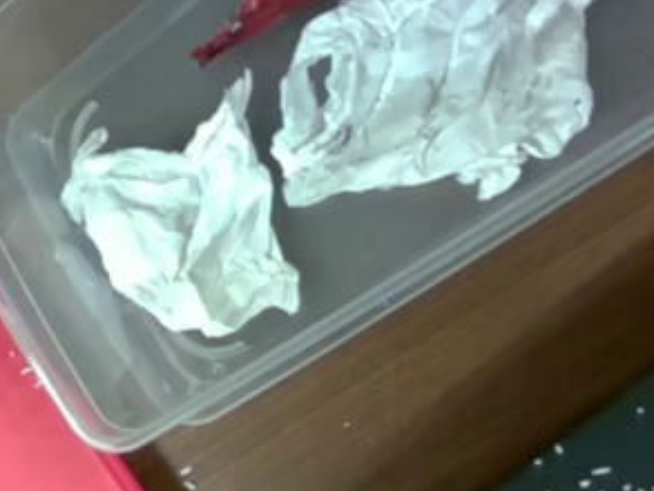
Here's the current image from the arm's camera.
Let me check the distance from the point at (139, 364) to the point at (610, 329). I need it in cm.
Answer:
about 20.9 centimeters
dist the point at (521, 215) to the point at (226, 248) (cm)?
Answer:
about 12.6 centimeters
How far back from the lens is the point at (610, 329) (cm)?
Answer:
about 32.6 centimeters
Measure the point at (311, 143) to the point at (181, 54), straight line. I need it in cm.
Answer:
about 8.4 centimeters
